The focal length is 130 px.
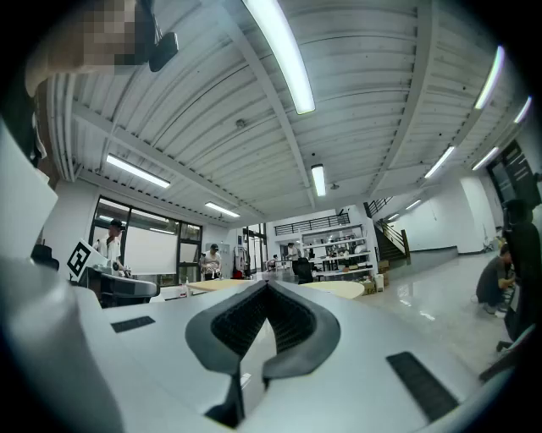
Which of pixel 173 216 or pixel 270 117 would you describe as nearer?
pixel 270 117

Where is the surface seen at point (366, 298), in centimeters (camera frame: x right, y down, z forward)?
(218.9, 178.5, 216.4)

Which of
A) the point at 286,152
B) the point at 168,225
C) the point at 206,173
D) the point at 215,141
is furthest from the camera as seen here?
the point at 168,225

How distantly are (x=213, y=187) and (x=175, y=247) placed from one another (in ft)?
8.601

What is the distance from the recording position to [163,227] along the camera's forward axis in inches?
132.35

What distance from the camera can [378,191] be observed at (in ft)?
11.057

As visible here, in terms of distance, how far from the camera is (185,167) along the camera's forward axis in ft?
6.680

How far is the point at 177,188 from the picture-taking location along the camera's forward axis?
8.588ft

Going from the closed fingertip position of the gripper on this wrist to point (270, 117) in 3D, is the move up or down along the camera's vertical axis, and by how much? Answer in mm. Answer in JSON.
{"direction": "up", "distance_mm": 1350}

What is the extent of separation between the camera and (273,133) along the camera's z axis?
5.331ft

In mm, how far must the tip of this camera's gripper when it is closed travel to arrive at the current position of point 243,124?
1868

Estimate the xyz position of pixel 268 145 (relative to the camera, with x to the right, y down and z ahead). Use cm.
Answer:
(-0.9, -114.9, 184.6)

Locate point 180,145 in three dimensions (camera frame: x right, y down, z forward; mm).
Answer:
(-1349, -1136, 1571)

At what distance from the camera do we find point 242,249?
5768 millimetres

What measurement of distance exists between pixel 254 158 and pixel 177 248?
12.065ft

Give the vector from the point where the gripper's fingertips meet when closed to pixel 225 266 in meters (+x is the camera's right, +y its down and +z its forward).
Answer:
(-1.595, 1.751, 4.363)

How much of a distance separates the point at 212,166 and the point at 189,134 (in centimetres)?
74.3

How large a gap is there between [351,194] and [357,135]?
2417 millimetres

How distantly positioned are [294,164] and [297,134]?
0.674 m

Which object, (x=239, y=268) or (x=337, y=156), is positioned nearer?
(x=337, y=156)

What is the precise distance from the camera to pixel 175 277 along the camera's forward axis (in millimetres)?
3324

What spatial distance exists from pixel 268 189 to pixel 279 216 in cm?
181.1

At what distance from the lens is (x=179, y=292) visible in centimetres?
298.9

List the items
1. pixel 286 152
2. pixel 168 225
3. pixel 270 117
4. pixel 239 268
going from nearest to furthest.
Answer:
pixel 270 117
pixel 286 152
pixel 168 225
pixel 239 268

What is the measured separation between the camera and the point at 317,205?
424.9 cm

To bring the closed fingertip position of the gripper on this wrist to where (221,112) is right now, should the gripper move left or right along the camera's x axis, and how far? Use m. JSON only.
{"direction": "left", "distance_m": 0.570}
